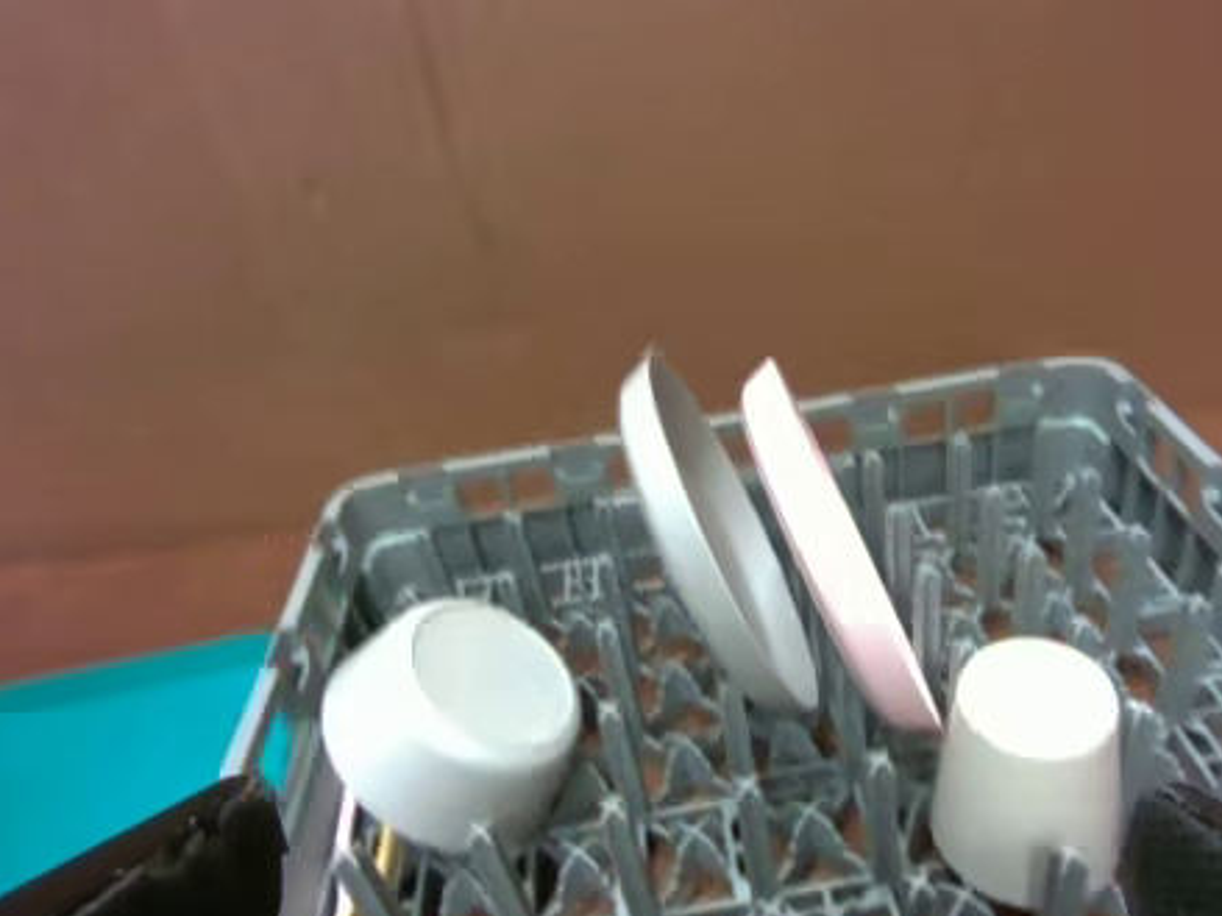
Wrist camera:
gripper opening for the small white bowl at (452,700) ... 11 cm
the white plate at (705,530) depth value ... 35 cm
camera-to-small white bowl at (452,700) distance ... 38 cm
